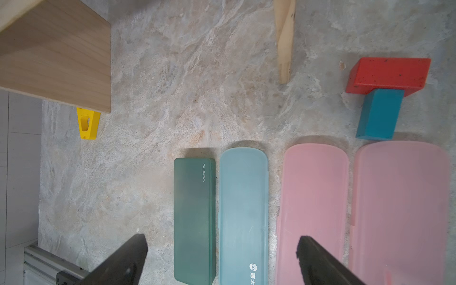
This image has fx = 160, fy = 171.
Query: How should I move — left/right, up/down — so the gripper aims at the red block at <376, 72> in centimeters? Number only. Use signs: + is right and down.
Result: 16.7, -8.0
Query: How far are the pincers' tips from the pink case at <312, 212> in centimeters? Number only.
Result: 17.8
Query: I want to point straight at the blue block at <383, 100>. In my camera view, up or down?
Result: up
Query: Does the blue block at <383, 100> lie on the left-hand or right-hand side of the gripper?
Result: right
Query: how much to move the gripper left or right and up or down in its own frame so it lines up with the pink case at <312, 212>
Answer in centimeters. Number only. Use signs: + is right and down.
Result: 12.3, 8.2
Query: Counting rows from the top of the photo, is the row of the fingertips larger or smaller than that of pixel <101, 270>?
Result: smaller
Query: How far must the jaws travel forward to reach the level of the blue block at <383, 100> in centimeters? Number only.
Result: 11.8
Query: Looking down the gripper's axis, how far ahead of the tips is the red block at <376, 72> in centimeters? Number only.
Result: 13.0
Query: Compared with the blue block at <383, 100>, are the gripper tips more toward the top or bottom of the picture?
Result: bottom
